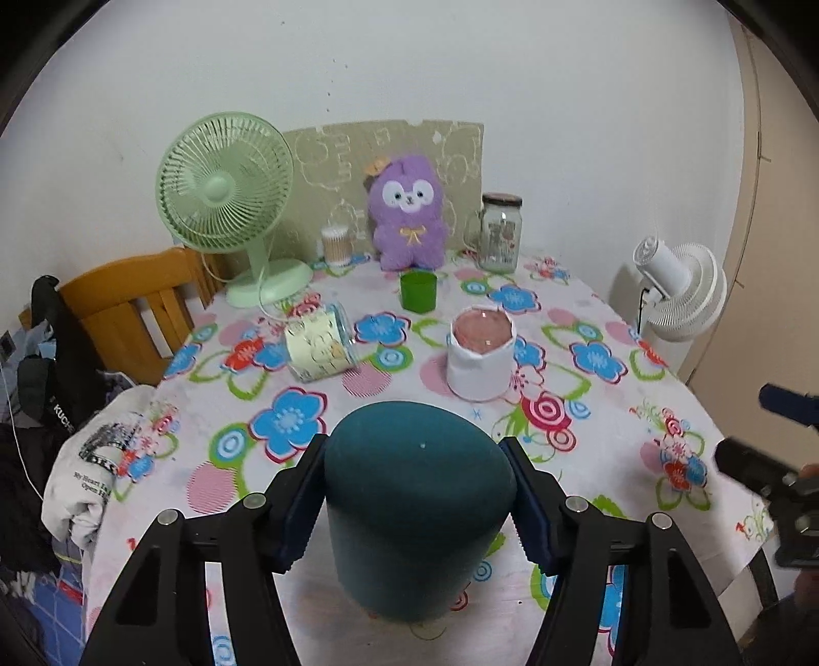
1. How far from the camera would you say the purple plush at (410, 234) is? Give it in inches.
20.5
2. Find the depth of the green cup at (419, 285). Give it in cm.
41.7
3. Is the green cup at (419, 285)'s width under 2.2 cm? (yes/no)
No.
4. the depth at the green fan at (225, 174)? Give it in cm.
31.1
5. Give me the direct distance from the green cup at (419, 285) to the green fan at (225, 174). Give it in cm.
31.4
